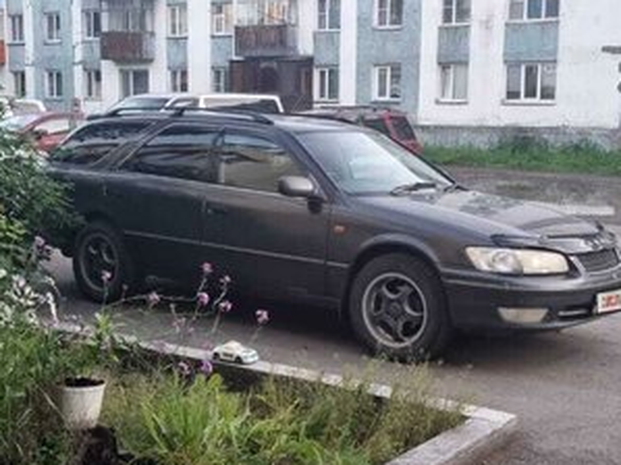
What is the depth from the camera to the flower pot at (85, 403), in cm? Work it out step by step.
Edges: (82, 376), (82, 429)
Actual size across the line of sight: about 21.8 cm
Apparent size = 429 - 376 = 53 px
Focal length: about 890 px
Distance = focal length * actual size / apparent size = 890 * 21.8 / 53 = 366.1 cm
